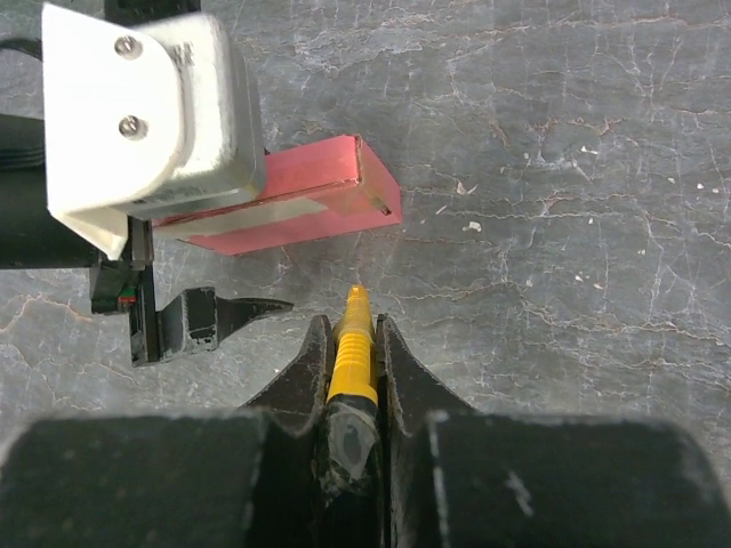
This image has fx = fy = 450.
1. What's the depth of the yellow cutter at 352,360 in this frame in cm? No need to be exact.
Roughly 10 centimetres from the viewpoint.
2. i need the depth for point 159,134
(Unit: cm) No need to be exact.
Maybe 10 centimetres.
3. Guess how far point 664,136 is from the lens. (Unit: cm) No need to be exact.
It's about 24 centimetres away.
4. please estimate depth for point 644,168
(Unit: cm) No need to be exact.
Approximately 24 centimetres.
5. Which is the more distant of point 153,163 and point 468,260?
Point 468,260 is the farther one.
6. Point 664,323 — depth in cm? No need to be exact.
Depth: 23 centimetres.
